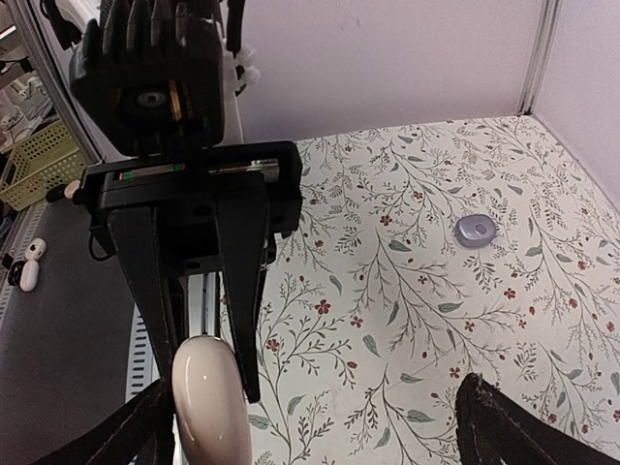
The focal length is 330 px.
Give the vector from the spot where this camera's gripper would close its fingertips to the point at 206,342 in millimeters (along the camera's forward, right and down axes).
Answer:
(5, -35, -17)

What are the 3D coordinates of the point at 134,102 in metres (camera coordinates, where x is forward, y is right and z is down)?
(0.068, -0.043, -0.031)

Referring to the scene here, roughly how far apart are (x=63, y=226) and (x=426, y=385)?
0.71 m

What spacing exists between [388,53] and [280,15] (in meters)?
0.22

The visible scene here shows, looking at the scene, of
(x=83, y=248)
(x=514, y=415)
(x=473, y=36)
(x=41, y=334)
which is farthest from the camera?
(x=473, y=36)

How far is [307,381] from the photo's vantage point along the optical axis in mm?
344

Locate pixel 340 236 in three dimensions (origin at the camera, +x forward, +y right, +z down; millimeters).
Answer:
(467, 42, 8)

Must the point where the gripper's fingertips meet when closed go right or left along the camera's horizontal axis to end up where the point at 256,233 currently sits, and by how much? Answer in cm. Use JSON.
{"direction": "left", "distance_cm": 2.2}

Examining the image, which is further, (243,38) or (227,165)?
(243,38)

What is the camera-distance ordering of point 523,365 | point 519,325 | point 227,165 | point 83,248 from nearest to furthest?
point 227,165 → point 523,365 → point 519,325 → point 83,248

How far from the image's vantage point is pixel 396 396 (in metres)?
0.32

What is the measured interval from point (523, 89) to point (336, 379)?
773mm

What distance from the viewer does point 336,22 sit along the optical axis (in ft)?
1.67

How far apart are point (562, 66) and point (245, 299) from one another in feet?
2.59

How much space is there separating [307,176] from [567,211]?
461 mm

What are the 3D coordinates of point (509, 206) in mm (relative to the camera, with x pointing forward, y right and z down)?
(468, 320, -39)

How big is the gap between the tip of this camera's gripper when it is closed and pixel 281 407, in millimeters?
275

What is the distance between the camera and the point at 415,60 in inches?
22.81

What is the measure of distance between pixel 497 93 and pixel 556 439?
0.81 m

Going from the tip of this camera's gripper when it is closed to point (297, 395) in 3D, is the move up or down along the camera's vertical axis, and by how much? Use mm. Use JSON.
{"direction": "down", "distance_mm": 130}

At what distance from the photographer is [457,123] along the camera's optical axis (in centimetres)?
62.2

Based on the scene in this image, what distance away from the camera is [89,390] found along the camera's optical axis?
34.2 centimetres

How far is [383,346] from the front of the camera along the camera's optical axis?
0.36 m

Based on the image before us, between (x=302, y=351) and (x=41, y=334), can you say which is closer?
(x=302, y=351)

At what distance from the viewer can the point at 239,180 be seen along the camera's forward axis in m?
0.13

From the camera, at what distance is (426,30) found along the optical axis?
20.86 inches

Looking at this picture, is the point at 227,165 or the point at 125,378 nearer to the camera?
the point at 227,165
